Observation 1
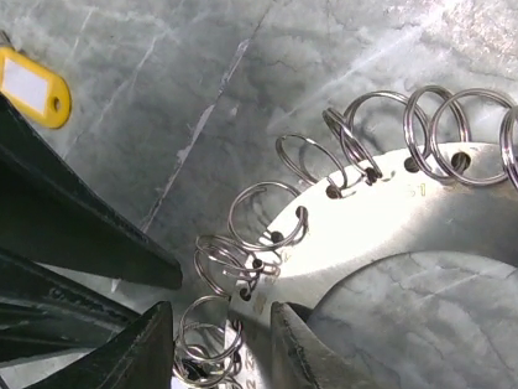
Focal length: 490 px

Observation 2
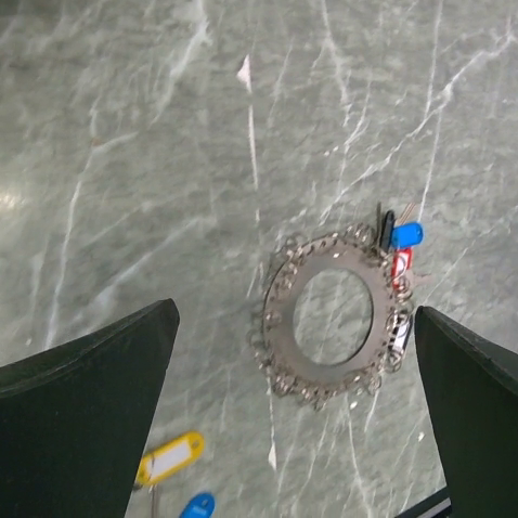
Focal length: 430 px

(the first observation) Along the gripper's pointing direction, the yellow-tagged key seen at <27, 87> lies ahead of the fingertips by 0.099 m.
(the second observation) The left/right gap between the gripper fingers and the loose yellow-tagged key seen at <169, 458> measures 0.092 m to the left.
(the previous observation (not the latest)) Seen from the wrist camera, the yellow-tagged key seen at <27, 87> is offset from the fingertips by 0.082 m to the left.
